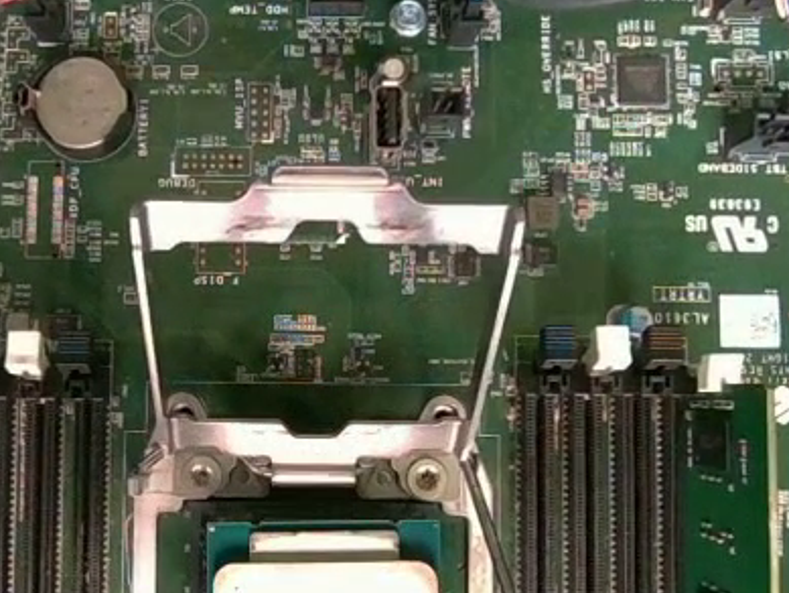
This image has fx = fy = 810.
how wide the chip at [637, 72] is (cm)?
1.2 cm.
